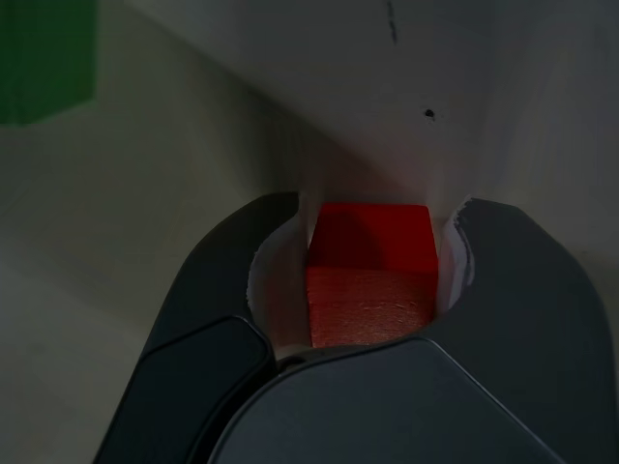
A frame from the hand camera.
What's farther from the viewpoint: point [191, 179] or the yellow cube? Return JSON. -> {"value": null}
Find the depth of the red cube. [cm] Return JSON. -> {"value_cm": 11.4}
